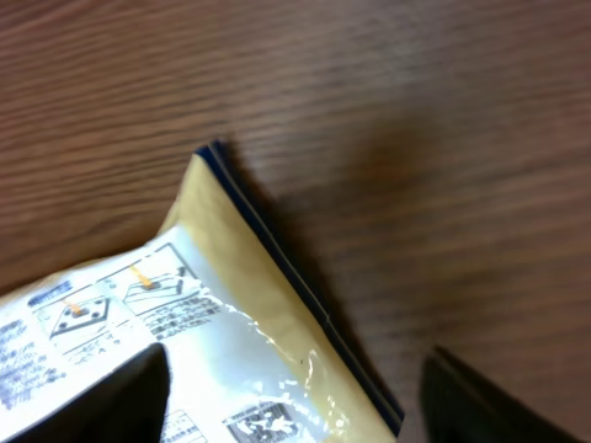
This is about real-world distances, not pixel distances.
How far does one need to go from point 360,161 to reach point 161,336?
0.312 ft

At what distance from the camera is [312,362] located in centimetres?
14.5

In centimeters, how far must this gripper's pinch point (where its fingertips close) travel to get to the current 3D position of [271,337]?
4.7

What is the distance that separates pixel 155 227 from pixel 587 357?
0.180 m

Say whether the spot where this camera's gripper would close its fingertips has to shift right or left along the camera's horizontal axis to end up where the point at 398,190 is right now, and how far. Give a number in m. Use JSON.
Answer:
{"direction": "right", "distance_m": 0.039}

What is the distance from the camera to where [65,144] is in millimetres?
167

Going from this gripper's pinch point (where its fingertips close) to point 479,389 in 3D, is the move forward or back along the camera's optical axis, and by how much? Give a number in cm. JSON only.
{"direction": "back", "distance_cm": 2.5}

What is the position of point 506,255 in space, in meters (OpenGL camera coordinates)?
(0.079, -0.013, -0.150)

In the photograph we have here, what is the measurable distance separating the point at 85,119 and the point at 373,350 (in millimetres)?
153

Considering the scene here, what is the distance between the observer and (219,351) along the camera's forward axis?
0.458 feet

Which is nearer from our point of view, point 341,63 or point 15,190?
point 341,63

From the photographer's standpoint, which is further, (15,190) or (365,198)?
(15,190)

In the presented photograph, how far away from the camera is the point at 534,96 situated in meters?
0.136

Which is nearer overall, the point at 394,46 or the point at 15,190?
the point at 394,46

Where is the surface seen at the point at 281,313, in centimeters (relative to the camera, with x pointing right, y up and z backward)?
(-0.5, -3.3, -14.3)

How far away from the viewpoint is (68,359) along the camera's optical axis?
14.6cm

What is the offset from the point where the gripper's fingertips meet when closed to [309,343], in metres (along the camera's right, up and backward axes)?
(0.006, -0.010, -0.050)

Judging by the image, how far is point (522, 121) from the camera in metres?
0.138

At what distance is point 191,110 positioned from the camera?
6.13 inches

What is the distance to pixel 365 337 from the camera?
0.545 ft

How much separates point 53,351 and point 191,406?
0.181ft

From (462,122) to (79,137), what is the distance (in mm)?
152

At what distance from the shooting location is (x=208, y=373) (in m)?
0.142

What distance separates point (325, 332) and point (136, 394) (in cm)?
9.2

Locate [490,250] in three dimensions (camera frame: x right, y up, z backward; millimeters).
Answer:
(73, -11, -150)
